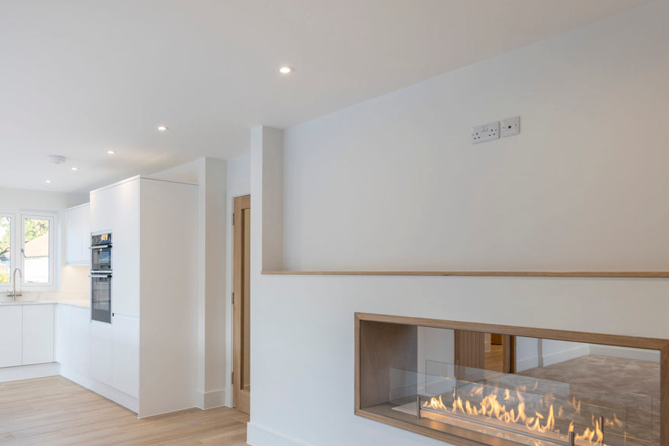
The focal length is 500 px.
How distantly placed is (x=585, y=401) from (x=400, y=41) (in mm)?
1914

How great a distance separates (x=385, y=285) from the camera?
9.71ft

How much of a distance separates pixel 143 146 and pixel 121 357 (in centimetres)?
206

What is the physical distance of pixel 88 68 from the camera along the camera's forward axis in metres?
2.79

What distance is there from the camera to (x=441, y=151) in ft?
10.0

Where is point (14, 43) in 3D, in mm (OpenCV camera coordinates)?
(-1608, -894, 2452)

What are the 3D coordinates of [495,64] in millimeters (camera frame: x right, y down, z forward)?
(838, -829, 2877)

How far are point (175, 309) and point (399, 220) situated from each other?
2585 millimetres

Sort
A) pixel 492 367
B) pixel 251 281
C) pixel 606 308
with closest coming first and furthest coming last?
pixel 606 308 < pixel 492 367 < pixel 251 281

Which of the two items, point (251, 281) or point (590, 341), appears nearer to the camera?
point (590, 341)

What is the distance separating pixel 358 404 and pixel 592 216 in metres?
1.63

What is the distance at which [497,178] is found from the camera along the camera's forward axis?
2810 mm

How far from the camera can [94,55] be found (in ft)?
8.65

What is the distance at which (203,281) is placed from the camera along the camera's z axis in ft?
15.6

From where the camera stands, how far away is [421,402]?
2.85 metres

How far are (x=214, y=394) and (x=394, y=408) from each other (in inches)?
94.2

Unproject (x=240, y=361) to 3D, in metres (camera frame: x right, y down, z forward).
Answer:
(-0.92, 1.35, 4.65)

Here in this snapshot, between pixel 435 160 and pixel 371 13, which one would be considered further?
pixel 435 160

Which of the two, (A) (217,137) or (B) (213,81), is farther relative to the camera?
(A) (217,137)

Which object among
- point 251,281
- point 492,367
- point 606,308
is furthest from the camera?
point 251,281

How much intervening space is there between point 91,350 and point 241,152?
278cm

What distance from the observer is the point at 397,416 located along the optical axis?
2878mm

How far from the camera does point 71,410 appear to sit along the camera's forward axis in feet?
14.6
